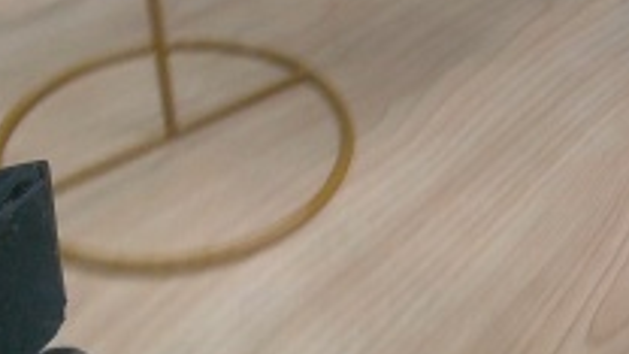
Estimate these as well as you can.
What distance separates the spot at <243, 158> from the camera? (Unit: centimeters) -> approx. 28.6 centimeters
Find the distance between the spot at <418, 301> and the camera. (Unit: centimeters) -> approx. 23.0 centimeters
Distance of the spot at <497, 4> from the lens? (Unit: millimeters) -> approx. 397 millimeters
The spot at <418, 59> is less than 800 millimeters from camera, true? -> yes
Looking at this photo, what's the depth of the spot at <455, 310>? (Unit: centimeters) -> approx. 22.7 centimeters
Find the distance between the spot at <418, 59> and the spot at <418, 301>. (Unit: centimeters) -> approx. 16.1 centimeters
